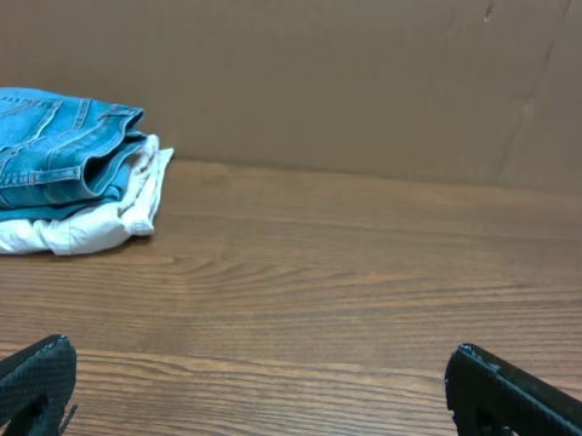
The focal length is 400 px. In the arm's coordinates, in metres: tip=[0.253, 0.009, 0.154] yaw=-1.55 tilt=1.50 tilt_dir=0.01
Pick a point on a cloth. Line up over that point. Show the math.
Cloth: pixel (97, 229)
Where the gripper would land: below the picture
Gap right in the picture ≈ -0.148 m
Gap up in the picture ≈ 0.255 m
Picture right, in the arm's axes = (cos(yaw), sin(yaw)) = (cos(-1.55), sin(-1.55)) = (0.021, -1.000)
Picture up, in the arm's axes = (-sin(yaw), cos(yaw)) = (1.000, 0.021)
Move = gap right × picture right + gap up × picture up = -0.148 × (0.021, -1.000) + 0.255 × (1.000, 0.021) = (0.252, 0.153) m
New position = tip + move = (0.253, 0.009) + (0.252, 0.153) = (0.505, 0.162) m
Distance to move = √(0.252² + 0.153²) = 0.295 m
Lined up before moving (within 0.02 m)? 0.295 ≥ 0.02, so no
